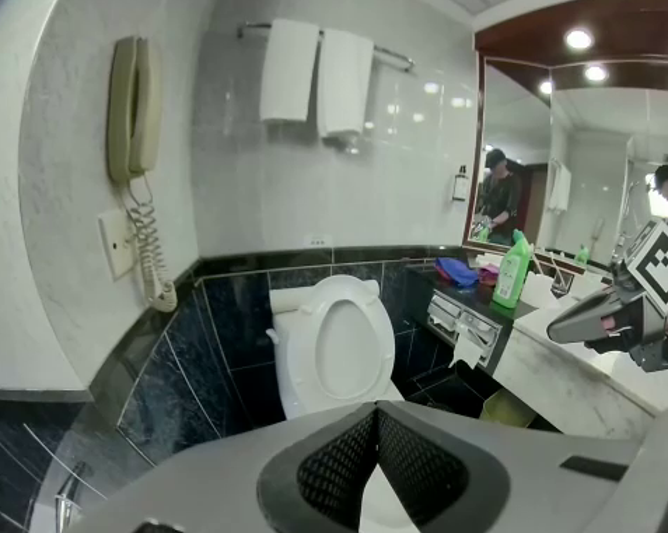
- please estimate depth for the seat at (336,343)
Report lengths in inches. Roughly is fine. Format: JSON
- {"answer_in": 25}
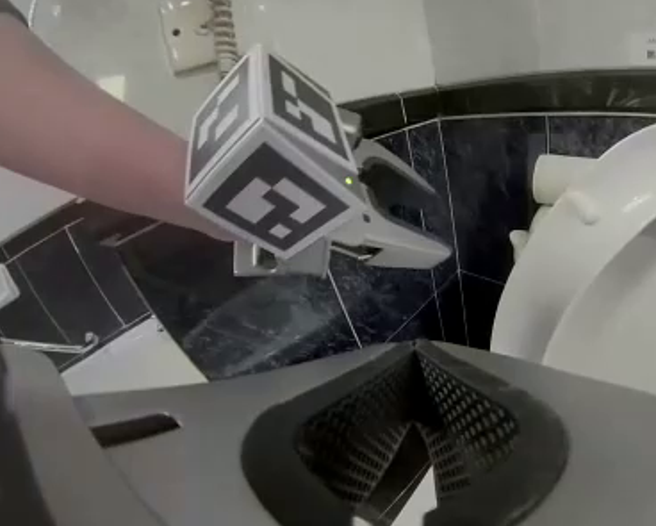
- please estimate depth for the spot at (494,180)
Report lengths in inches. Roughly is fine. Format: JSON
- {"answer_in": 17}
